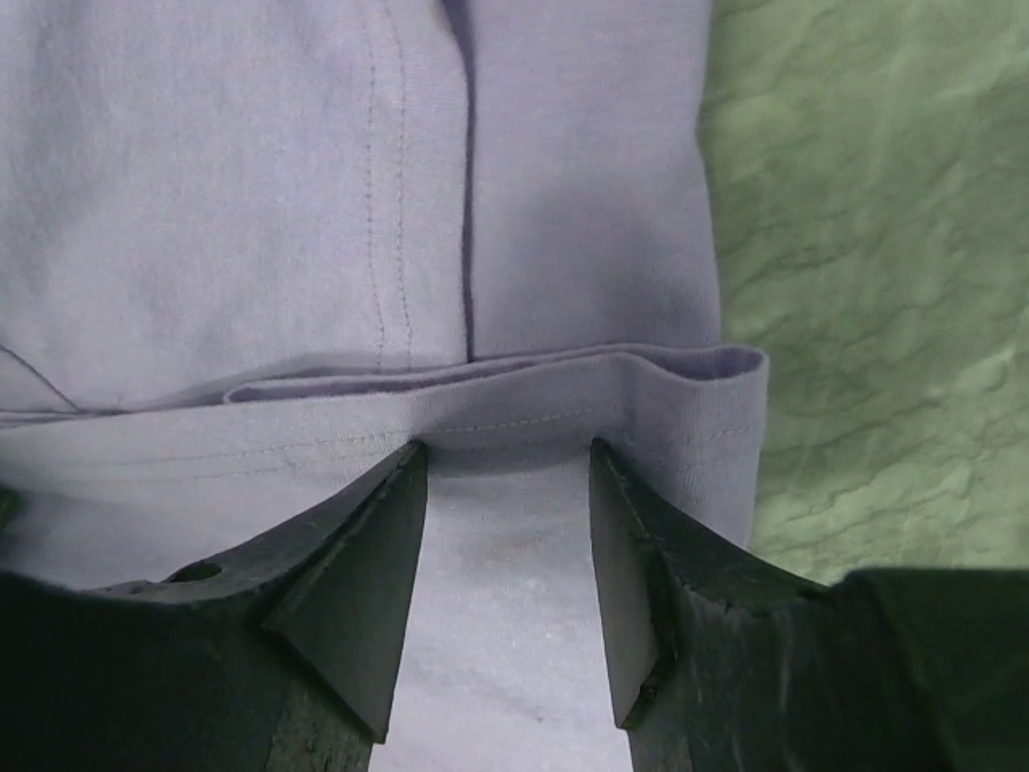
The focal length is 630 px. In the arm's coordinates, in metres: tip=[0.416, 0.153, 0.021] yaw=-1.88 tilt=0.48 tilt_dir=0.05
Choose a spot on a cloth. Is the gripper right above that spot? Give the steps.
Cloth: at (312, 234)
Going straight down, the gripper lands at: (505, 460)
Gap right in the picture ~ -0.041 m
Gap up in the picture ~ 0.052 m
Picture right, in the arm's axes = (cos(yaw), sin(yaw)) = (cos(-1.88), sin(-1.88)) = (-0.304, -0.953)
Picture up, in the arm's axes = (-sin(yaw), cos(yaw)) = (0.953, -0.304)
Move = gap right * picture right + gap up * picture up = -0.041 * (-0.304, -0.953) + 0.052 * (0.953, -0.304) = (0.062, 0.023) m
Target = tip + move = (0.416, 0.153) + (0.062, 0.023) = (0.478, 0.176) m
Distance to move = sqrt(0.062**2 + 0.023**2) = 0.066 m
Lined up (within 0.02 m)? 0.066 >= 0.02, so no
